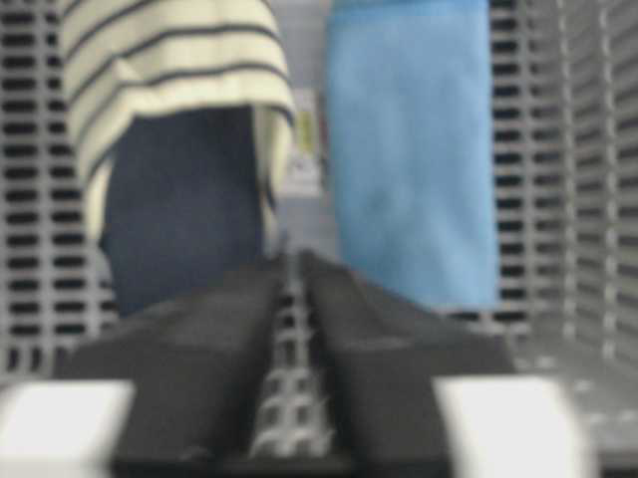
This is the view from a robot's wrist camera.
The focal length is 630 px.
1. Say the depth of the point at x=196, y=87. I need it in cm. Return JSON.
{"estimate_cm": 25.6}
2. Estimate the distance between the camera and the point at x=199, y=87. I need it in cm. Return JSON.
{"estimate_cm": 25.6}
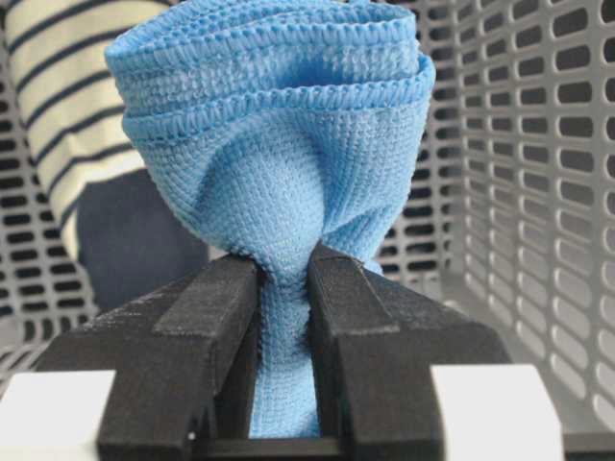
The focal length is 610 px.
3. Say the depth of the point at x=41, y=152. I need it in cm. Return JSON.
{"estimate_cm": 37.0}
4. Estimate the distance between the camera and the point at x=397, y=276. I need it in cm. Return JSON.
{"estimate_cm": 46.6}
